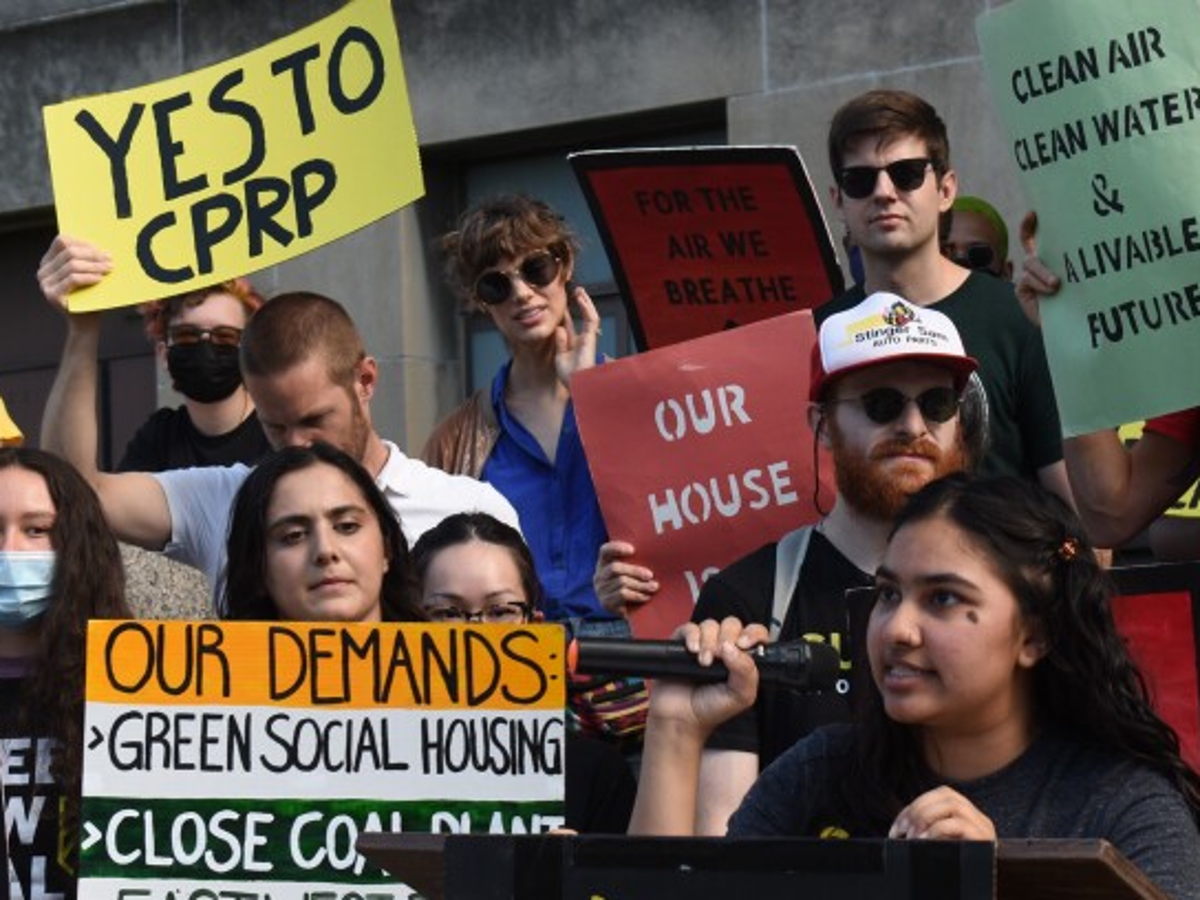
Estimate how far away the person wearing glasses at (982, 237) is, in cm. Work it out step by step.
Opposite edges: (977, 196), (977, 271)
Actual size ≈ 17.1 cm
Apparent size = 271 - 196 = 75 px
Focal length ≈ 3070 px
Depth = focal length * actual size / apparent size = 3070 * 17.1 / 75 = 700.0 cm
